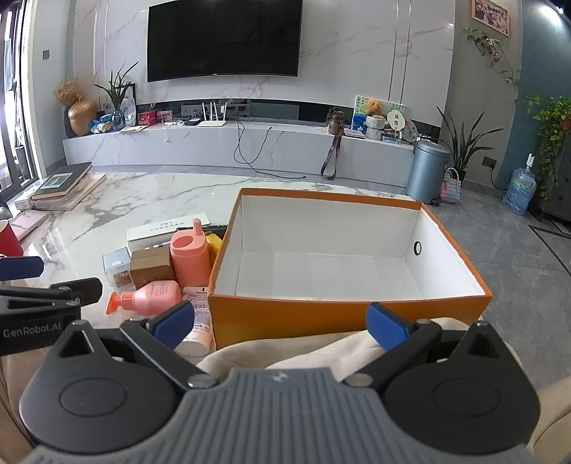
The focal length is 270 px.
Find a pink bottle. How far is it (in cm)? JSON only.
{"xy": [189, 247], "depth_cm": 33.8}
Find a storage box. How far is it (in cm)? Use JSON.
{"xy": [302, 263], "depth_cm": 42.5}
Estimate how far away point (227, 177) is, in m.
0.717
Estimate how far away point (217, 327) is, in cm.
23.3
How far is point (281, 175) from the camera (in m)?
1.811
